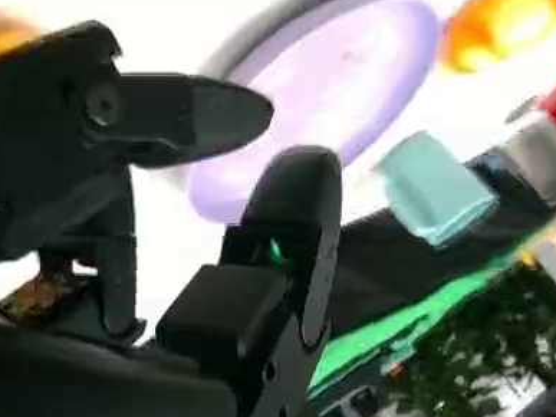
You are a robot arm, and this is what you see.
Input: How far does the camera sit from point <411, 33>, in centimeters?
Output: Approximately 37.6 cm.
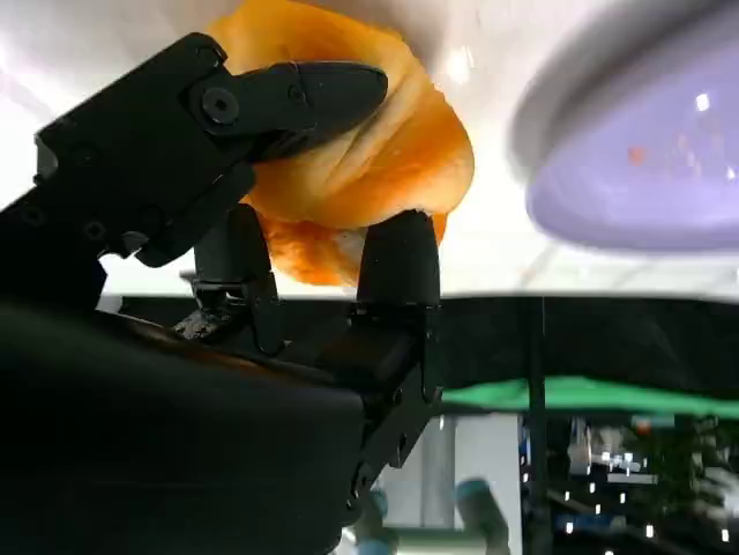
Input: How far does the camera sit from the plate at <647, 174>, in centimeters?
Output: Approximately 20.6 cm.
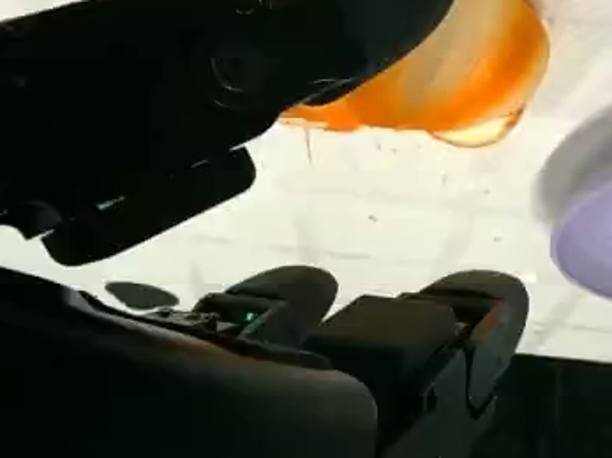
Input: How far does the camera sit from point <586, 390>, in centimeters?
Output: Approximately 87.7 cm.
